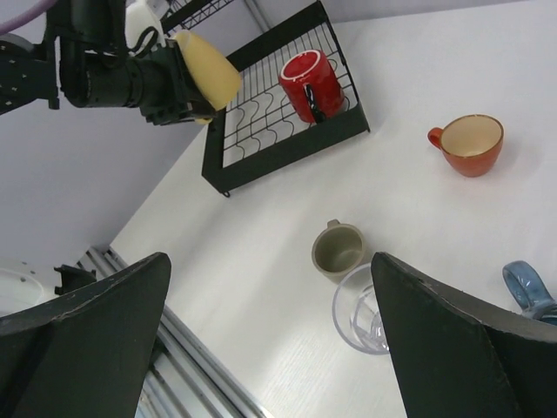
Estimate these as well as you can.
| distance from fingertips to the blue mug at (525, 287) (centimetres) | 23 |
